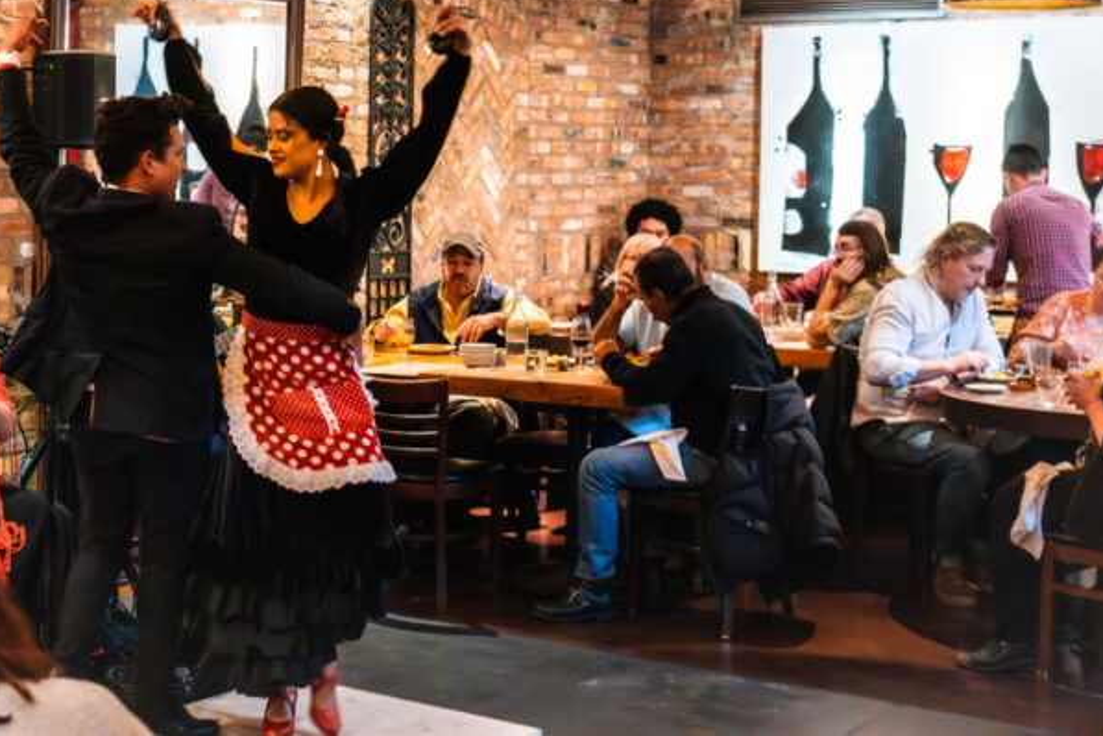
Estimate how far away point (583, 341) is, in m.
6.531
